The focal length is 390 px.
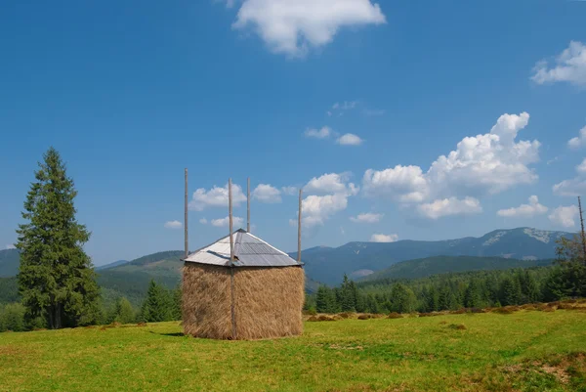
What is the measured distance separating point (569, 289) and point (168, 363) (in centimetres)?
7414

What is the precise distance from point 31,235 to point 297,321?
2860 cm

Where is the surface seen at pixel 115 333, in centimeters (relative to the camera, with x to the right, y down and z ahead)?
(-1195, 928, 2648)

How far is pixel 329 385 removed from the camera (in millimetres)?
11766

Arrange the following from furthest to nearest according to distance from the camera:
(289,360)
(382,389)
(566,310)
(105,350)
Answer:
(566,310) → (105,350) → (289,360) → (382,389)

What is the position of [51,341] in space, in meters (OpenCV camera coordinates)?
(-13.98, 8.42, 22.73)

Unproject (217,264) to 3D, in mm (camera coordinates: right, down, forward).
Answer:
(-4327, 3909, 22469)

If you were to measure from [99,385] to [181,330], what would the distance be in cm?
1652

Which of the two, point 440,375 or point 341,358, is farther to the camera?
point 341,358

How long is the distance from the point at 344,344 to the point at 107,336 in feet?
49.5

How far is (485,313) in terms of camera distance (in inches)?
1427

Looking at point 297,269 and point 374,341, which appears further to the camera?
point 297,269

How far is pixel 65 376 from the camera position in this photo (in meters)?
13.5

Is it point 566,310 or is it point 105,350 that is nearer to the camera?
point 105,350

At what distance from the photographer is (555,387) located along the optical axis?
10.9 meters

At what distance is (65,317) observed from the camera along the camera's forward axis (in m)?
40.8

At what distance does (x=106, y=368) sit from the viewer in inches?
579

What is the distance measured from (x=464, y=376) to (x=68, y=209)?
3920cm

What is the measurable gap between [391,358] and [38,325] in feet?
191

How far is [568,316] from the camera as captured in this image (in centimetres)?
2869

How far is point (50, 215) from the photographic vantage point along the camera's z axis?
37906 millimetres

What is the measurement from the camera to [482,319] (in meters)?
30.7

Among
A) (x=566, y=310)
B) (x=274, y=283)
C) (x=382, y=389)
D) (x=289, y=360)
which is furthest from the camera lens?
(x=566, y=310)
